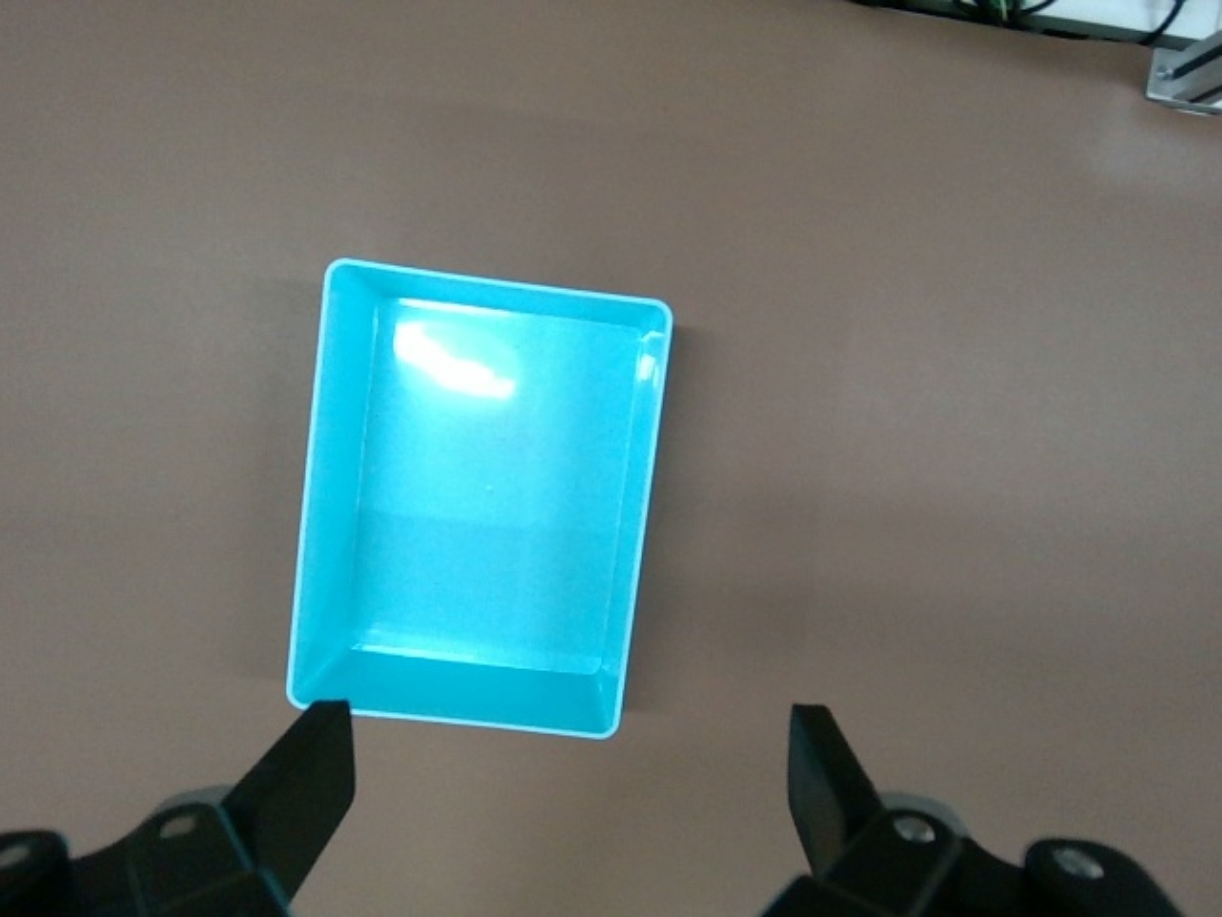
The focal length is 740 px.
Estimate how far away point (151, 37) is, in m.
0.576
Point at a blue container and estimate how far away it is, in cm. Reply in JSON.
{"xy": [485, 419], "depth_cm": 61.7}
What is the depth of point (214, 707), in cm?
62.3
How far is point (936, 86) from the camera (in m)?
0.619
